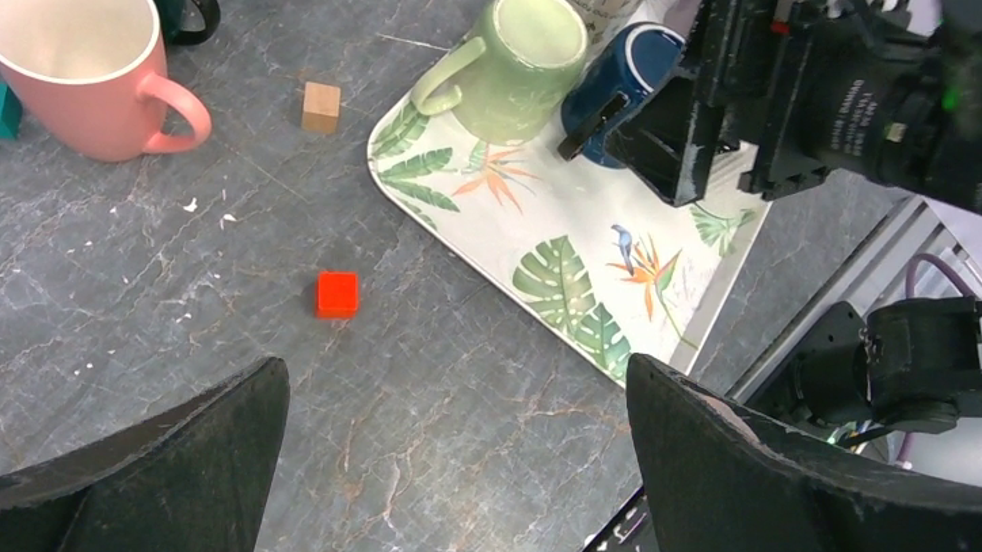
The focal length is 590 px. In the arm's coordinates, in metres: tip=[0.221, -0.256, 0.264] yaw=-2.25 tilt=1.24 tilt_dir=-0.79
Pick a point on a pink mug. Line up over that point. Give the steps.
Pink mug: pixel (67, 27)
Spot straight below the gripper: (338, 451)
Error right in the image ≈ -0.178 m
Error up in the image ≈ 0.225 m
Image right, in the arm's axes = (cos(yaw), sin(yaw)) = (cos(-2.25), sin(-2.25)) = (-0.628, -0.778)
Image up, in the arm's axes = (-sin(yaw), cos(yaw)) = (0.778, -0.628)
Move = error right · image right + error up · image up = -0.178 · (-0.628, -0.778) + 0.225 · (0.778, -0.628) = (0.287, -0.003) m
Target = tip + move = (0.221, -0.256) + (0.287, -0.003) = (0.508, -0.259) m
Distance to move = √(0.287² + (-0.003)²) = 0.287 m
Lined up already (within 0.02 m)? 0.287 ≥ 0.02, so no
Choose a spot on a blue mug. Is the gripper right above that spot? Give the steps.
Blue mug: pixel (638, 58)
Spot straight below the gripper: (338, 451)
Error right in the image ≈ 0.189 m
Error up in the image ≈ 0.277 m
Image right, in the arm's axes = (cos(yaw), sin(yaw)) = (cos(-2.25), sin(-2.25)) = (-0.628, -0.778)
Image up, in the arm's axes = (-sin(yaw), cos(yaw)) = (0.778, -0.628)
Move = error right · image right + error up · image up = 0.189 · (-0.628, -0.778) + 0.277 · (0.778, -0.628) = (0.097, -0.321) m
Target = tip + move = (0.221, -0.256) + (0.097, -0.321) = (0.318, -0.577) m
Distance to move = √(0.097² + (-0.321)²) = 0.335 m
Lined up (within 0.02 m)? 0.335 ≥ 0.02, so no
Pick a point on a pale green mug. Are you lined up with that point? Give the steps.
Pale green mug: pixel (510, 72)
Spot straight below the gripper: (338, 451)
Error right in the image ≈ 0.090 m
Error up in the image ≈ 0.247 m
Image right, in the arm's axes = (cos(yaw), sin(yaw)) = (cos(-2.25), sin(-2.25)) = (-0.628, -0.778)
Image up, in the arm's axes = (-sin(yaw), cos(yaw)) = (0.778, -0.628)
Move = error right · image right + error up · image up = 0.090 · (-0.628, -0.778) + 0.247 · (0.778, -0.628) = (0.136, -0.225) m
Target = tip + move = (0.221, -0.256) + (0.136, -0.225) = (0.357, -0.481) m
Distance to move = √(0.136² + (-0.225)²) = 0.263 m
Lined up (within 0.02 m)? 0.263 ≥ 0.02, so no
